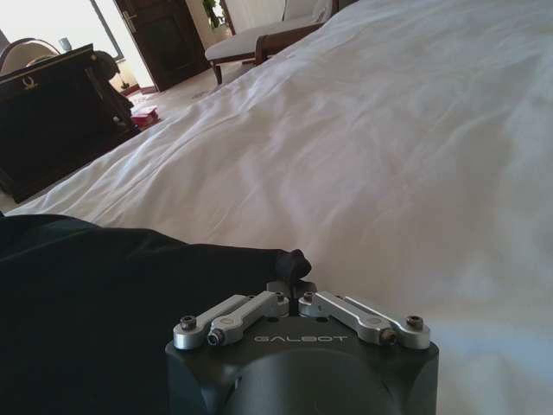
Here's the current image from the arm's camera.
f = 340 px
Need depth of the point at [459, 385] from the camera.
approx. 168 millimetres
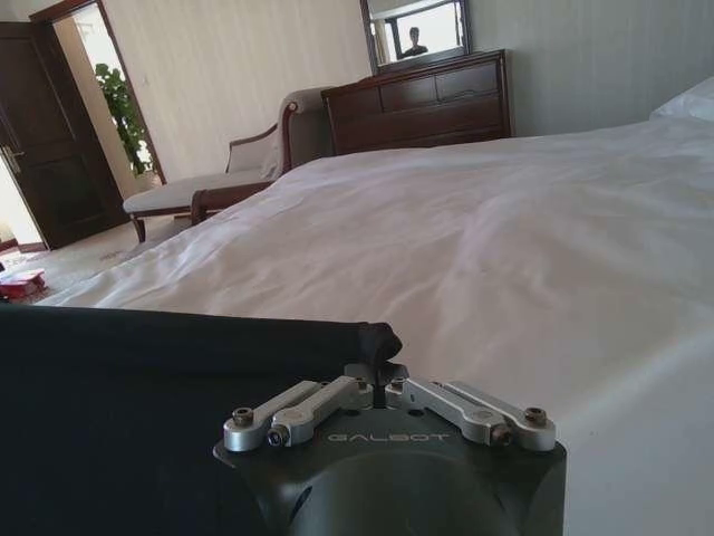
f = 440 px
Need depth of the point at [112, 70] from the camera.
approx. 4385 millimetres
